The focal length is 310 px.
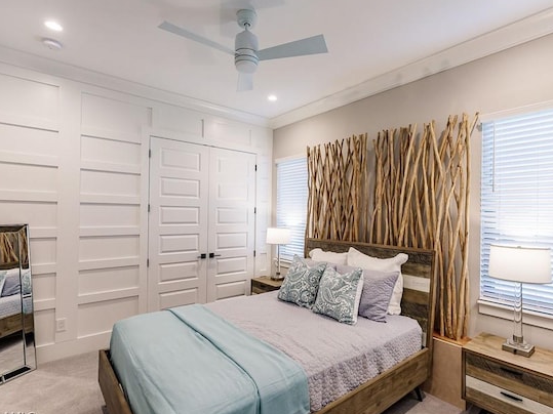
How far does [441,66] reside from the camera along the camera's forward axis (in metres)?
2.72

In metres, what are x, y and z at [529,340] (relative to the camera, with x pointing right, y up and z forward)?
(1.88, -0.99, 2.18)

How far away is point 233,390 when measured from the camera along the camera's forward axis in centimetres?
148

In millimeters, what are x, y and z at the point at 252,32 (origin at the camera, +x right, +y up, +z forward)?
(-178, 1374, 2473)

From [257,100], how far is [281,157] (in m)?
0.97

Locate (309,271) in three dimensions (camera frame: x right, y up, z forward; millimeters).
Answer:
(316, -605, 2899)

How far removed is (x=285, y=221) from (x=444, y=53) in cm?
281

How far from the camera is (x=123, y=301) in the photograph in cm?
358

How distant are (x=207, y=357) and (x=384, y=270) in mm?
1696

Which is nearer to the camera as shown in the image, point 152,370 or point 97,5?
point 152,370

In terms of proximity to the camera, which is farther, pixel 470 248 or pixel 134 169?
pixel 134 169

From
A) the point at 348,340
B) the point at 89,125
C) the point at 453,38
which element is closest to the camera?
the point at 348,340

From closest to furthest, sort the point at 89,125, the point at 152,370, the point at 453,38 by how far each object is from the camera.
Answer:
the point at 152,370 < the point at 453,38 < the point at 89,125

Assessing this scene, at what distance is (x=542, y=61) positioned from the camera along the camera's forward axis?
2175 millimetres

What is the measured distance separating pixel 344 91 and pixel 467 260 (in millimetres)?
2219

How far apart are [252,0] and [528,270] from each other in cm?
251

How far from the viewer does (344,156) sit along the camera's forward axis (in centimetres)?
361

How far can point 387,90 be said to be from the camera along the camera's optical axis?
321cm

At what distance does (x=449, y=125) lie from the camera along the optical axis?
262 centimetres

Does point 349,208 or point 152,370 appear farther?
point 349,208

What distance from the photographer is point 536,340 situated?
7.06 feet

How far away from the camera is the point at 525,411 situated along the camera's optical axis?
1837mm

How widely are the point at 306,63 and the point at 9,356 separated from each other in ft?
12.4
